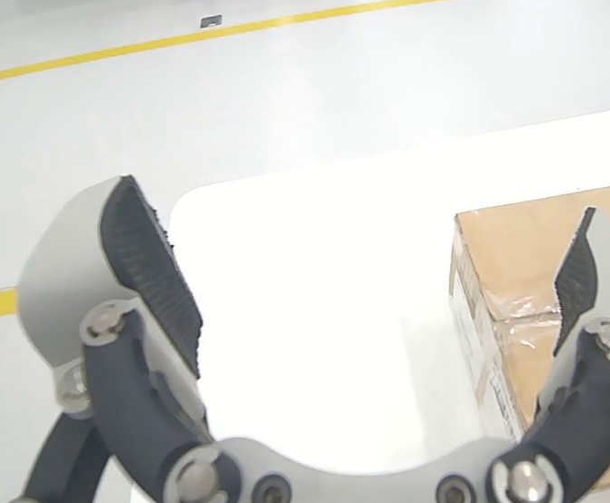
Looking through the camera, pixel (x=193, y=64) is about 1.53 meters away.
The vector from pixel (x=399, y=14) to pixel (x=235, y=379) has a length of 1.57 meters.
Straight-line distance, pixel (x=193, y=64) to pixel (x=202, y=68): 0.06 meters.
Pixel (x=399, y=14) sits 1.51 meters from the camera.
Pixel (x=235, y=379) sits 0.35 meters from the camera.
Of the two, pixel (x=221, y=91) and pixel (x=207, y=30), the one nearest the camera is pixel (x=221, y=91).
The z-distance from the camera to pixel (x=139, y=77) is 1.53 meters.
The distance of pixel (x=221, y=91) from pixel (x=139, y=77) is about 0.34 meters.
